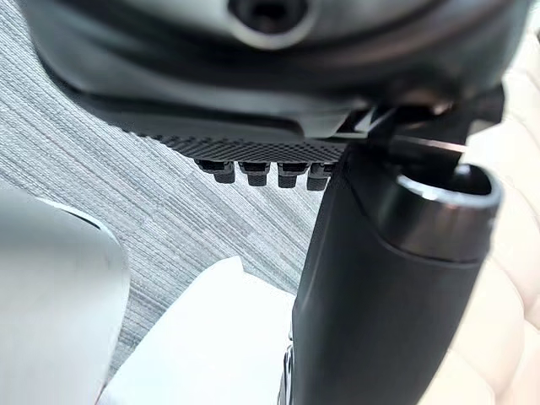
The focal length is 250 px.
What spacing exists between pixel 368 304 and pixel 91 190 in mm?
617

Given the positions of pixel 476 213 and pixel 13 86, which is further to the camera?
pixel 13 86

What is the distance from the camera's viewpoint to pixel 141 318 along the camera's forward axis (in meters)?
0.54

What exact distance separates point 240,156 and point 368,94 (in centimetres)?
4.8

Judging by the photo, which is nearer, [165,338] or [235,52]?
[235,52]

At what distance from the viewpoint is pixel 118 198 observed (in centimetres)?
53.7

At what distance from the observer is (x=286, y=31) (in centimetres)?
4.4

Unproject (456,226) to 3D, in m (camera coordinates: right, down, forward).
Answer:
(0.035, 0.002, 0.050)

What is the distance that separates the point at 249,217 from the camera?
0.67m

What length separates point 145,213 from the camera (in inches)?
22.03

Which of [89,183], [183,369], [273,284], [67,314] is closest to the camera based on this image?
[67,314]

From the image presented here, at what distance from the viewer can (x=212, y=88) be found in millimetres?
51

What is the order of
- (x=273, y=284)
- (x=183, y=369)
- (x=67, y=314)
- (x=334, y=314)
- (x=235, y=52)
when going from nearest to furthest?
(x=235, y=52) → (x=334, y=314) → (x=67, y=314) → (x=183, y=369) → (x=273, y=284)

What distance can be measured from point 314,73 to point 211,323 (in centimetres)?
40.5

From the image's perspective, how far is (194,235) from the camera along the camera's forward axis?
1.985ft

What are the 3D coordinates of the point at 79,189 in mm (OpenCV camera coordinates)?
(-406, -53, 506)

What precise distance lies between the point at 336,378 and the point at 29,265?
0.610 feet

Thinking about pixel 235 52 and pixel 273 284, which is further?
pixel 273 284

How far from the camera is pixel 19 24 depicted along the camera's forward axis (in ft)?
1.55

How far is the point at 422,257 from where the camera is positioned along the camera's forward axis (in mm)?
54

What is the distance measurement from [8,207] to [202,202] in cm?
46.4

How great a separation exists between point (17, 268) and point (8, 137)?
0.51m

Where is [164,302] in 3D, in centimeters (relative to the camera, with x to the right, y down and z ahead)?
(-26.3, 19.5, 56.6)
